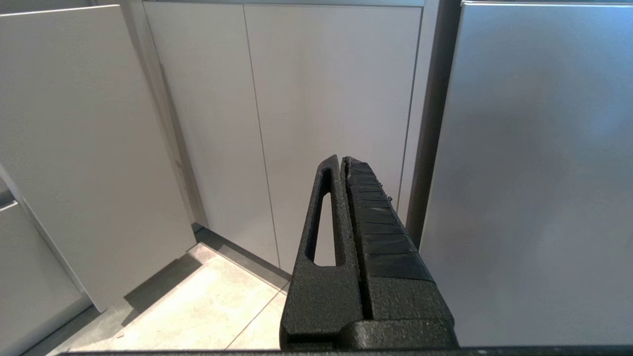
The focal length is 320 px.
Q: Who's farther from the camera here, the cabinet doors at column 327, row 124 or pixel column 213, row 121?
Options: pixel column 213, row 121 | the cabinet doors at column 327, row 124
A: pixel column 213, row 121
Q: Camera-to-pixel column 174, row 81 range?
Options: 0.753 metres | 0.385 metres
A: 0.753 metres
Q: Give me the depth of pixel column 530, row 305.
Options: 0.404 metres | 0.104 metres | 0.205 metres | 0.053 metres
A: 0.404 metres
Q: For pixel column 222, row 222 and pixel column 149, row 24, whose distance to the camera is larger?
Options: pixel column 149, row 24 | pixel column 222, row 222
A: pixel column 222, row 222
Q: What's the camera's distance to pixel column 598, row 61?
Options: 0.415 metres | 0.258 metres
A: 0.258 metres
